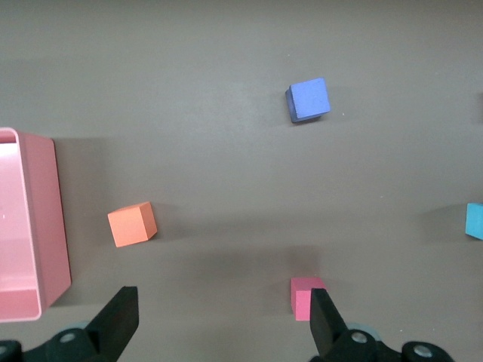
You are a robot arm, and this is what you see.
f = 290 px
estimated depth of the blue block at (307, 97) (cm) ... 49.7
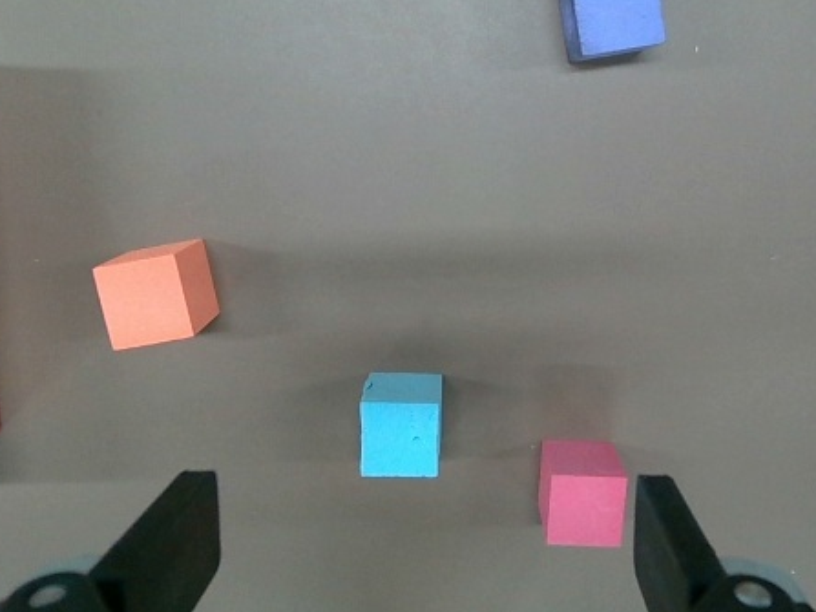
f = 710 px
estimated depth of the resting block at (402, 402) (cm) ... 51.4
